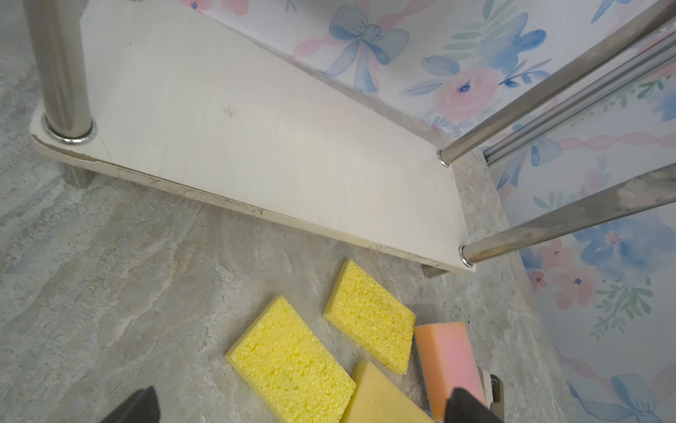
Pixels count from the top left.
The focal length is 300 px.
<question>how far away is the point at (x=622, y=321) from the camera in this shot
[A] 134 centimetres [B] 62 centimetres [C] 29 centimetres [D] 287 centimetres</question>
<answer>B</answer>
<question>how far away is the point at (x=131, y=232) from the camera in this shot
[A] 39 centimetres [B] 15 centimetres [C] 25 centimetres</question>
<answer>C</answer>
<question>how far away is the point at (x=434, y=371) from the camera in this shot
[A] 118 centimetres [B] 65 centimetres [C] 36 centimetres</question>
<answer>C</answer>
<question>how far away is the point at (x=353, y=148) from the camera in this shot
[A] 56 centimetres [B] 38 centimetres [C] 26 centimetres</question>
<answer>B</answer>
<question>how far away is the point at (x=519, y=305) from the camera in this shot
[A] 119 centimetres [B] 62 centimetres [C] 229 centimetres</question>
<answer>B</answer>
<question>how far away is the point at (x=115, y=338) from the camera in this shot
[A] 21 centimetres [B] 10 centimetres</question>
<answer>A</answer>
